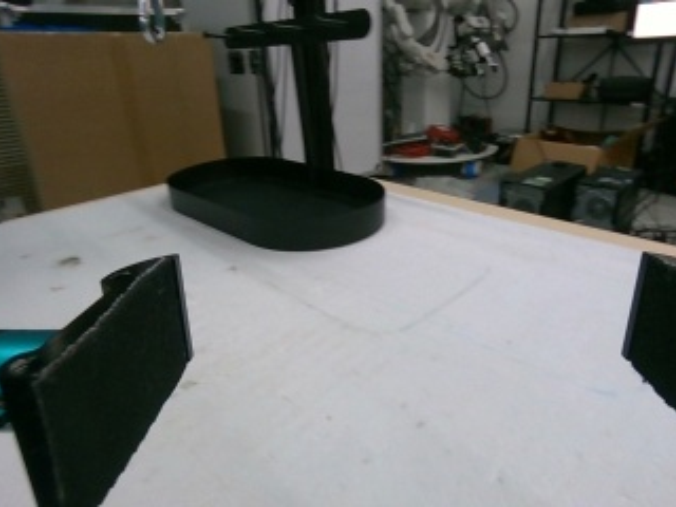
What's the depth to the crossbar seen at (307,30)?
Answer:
45.3 centimetres.
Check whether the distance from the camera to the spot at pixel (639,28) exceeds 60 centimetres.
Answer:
Yes.
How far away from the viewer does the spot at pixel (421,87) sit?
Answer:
298.3 centimetres.
